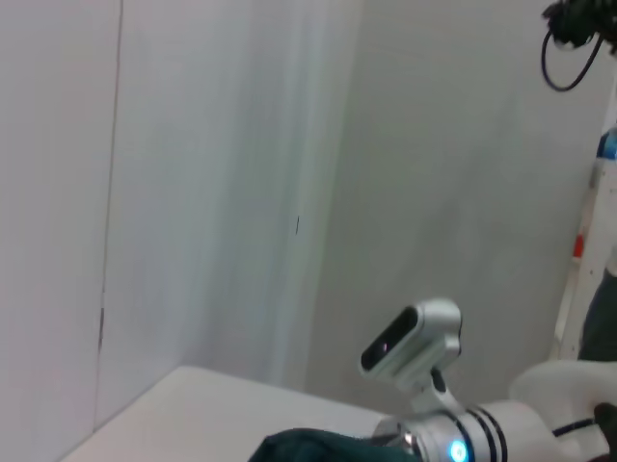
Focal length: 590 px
**Depth of the point at [341, 91] from the viewer?
(1) 0.70 m
(2) 1.58 m
(3) 1.05 m**
2

**Order the point at [437, 182] and the point at [181, 169] by distance to the camera: which is closest?
(1) the point at [437, 182]
(2) the point at [181, 169]**
2

**How far into the scene is the point at [182, 369], counting from the camera?
(1) 0.88 m
(2) 2.26 m
(3) 1.41 m**
1

**I need to know if the point at [242, 313] is closer than 0.6 m to the camera.
(1) No
(2) Yes**
1

**Depth reading at the point at [375, 35]?
(1) 0.93 m
(2) 1.64 m
(3) 5.04 m
(4) 2.87 m**
2

**Looking at this photo, what's the depth of the point at [317, 29]?
(1) 0.69 m
(2) 1.23 m**
2

